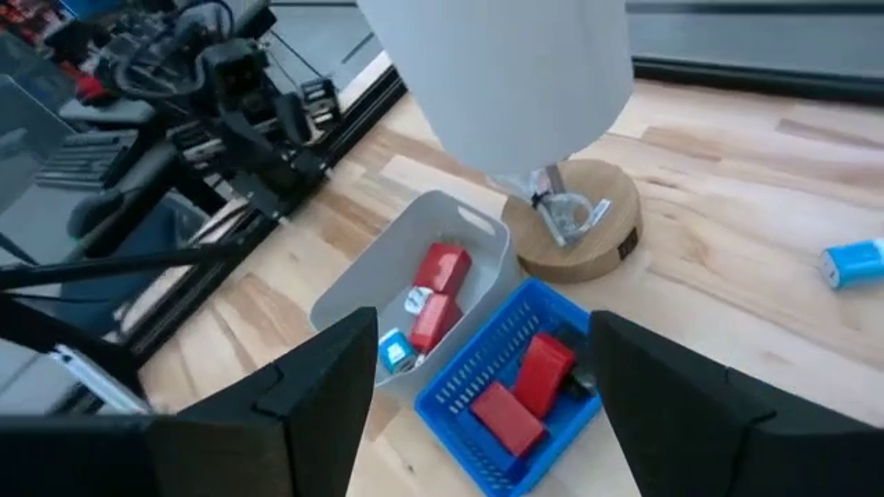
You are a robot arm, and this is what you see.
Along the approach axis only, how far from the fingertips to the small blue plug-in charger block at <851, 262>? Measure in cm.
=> About 21 centimeters.
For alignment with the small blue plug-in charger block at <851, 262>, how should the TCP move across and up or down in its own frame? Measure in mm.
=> Right: 291 millimeters, down: 68 millimeters.
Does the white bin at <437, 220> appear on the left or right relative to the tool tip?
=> Left.
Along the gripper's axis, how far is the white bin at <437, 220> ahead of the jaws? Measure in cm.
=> About 40 centimeters.
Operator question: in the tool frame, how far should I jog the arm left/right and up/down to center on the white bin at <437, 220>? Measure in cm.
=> Left: 2 centimeters, down: 9 centimeters.
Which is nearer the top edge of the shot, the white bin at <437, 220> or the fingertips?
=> The white bin at <437, 220>.
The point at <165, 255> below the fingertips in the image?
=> No.
